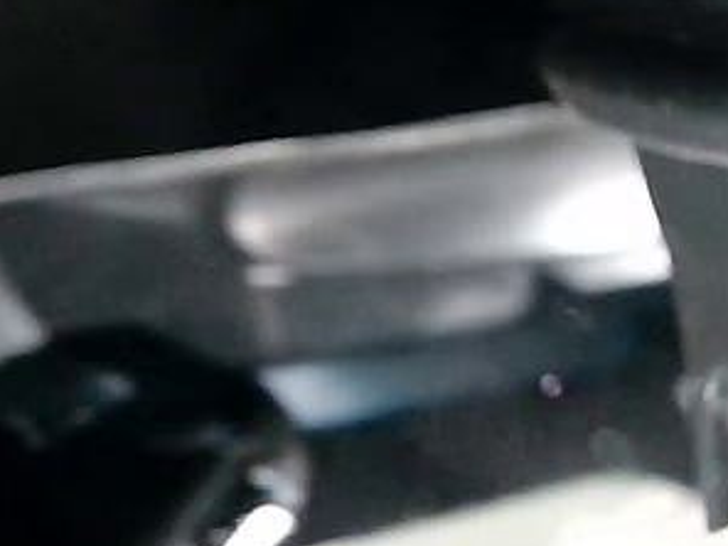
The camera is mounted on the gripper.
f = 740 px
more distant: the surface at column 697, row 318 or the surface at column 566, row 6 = surface at column 697, row 318
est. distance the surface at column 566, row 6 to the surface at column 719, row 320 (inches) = 2.4
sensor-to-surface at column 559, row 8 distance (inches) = 3.6
